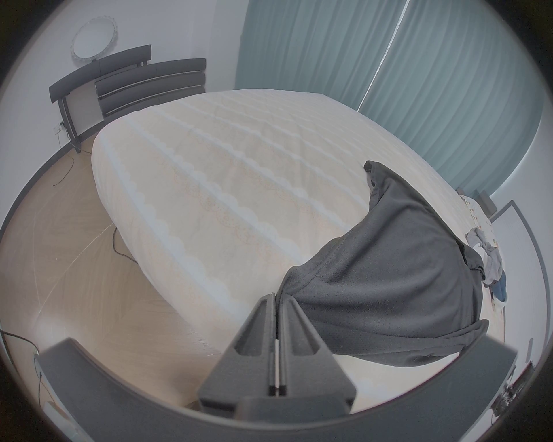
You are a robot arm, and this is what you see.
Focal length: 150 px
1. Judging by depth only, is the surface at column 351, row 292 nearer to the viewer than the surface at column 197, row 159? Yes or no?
yes
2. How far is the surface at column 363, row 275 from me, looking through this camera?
approximately 13.6 cm
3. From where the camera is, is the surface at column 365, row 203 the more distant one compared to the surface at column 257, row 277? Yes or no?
yes
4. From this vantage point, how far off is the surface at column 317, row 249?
approximately 15.7 cm
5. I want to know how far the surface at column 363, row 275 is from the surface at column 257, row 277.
approximately 10.8 cm
